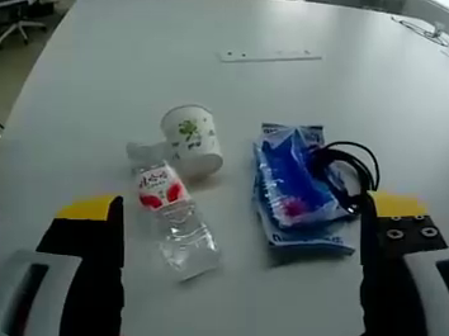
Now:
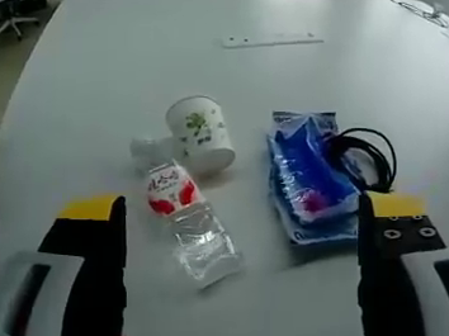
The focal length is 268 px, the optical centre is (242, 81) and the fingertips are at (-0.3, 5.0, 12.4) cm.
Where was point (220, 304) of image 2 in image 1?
[200, 298]
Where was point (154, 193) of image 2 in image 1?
[144, 190]
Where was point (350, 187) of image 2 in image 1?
[328, 195]
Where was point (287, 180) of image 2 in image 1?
[269, 187]
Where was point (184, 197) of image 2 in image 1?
[171, 194]
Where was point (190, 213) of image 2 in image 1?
[176, 209]
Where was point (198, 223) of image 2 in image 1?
[182, 218]
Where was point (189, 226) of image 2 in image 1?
[174, 220]
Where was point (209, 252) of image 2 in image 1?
[190, 246]
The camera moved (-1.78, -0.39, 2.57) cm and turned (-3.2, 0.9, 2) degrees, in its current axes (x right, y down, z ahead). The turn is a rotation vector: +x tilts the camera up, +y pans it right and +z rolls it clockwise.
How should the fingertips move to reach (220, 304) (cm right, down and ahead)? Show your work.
Match in image 1: (200, 298)
Lens distortion: too large to triangulate
Depth ≈ 18.2 cm
Right of the camera ≈ -2.1 cm
Down from the camera ≈ 20.5 cm
Offset = (right, down, depth) − fingertips = (-2.1, 20.5, 18.2) − (-0.3, 5.0, 12.4) = (-1.8, 15.5, 5.8) cm
Would closing now pinch that exact spot? no
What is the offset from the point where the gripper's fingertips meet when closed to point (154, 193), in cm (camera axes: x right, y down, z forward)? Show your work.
Match in image 1: (144, 190)
Lens distortion: noticeable, but triangulation still works here
Corrected for the turn = (144, 190) rotated by (3.2, -0.9, -2) degrees = (145, 177)
Disparity in y = 177 − 193 = -16 px
Pixels from centre = 177 − 81 = 96 px
Depth = (focal length × move down − pixels from centre × move ahead) / disparity = (268 × (-0.39) − 96 × 2.57) / (-16) = (-104.52 − 246.72) / (-16) = -351.24 / (-16) = 22.0 cm
Right of the camera ≈ -8.1 cm
Down from the camera ≈ 10.2 cm
Offset = (right, down, depth) − fingertips = (-8.1, 10.2, 22.0) − (-0.3, 5.0, 12.4) = (-7.8, 5.2, 9.6) cm
Would closing now pinch that exact spot? no
